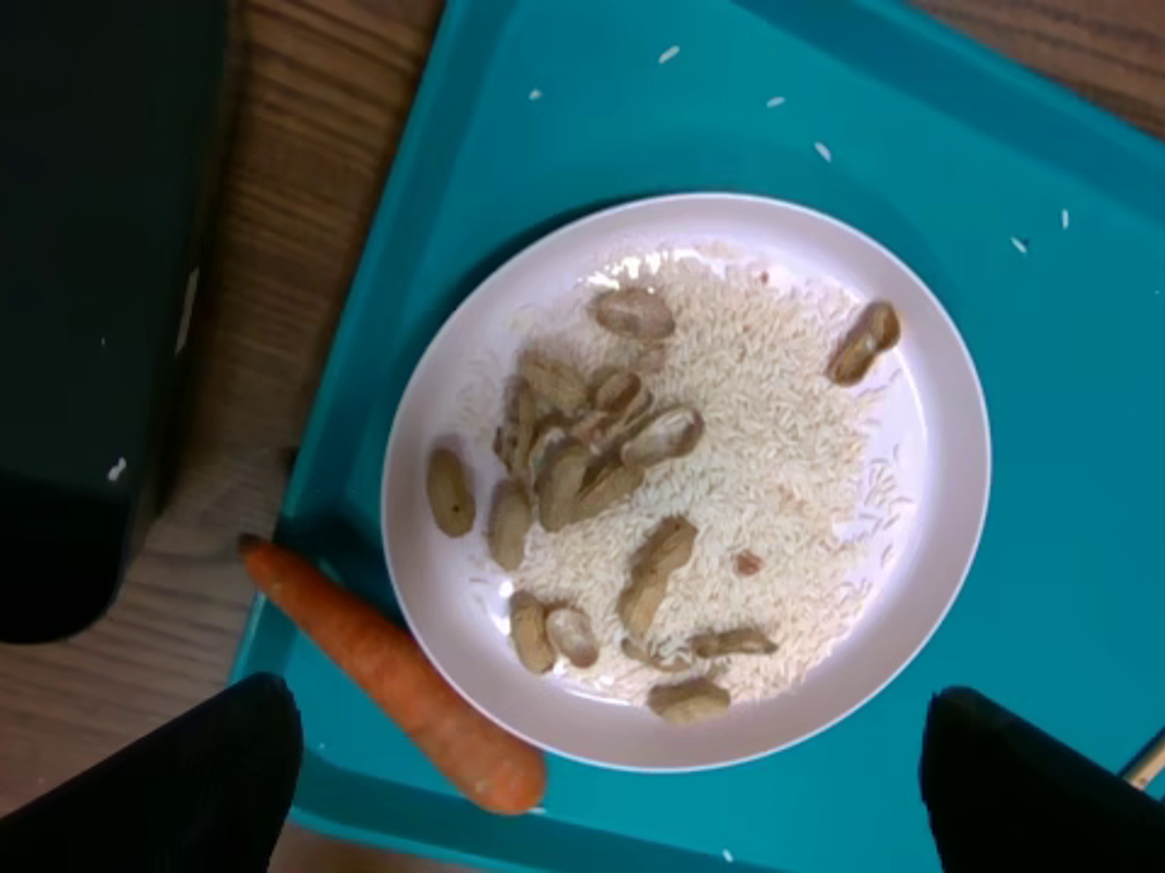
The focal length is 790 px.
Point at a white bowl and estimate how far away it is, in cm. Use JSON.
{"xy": [607, 735], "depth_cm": 26.4}
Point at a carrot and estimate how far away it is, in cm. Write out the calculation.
Position in the image: (484, 760)
Endpoints: (241, 540), (536, 804)
Apparent size = sqrt((536 - 241)^2 + (804 - 540)^2) = 396 px
Actual size: about 12.4 cm
Distance = focal length * actual size / apparent size = 790 * 12.4 / 396 = 24.7 cm
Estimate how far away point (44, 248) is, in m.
0.212
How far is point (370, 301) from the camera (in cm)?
21.5
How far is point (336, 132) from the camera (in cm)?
21.5
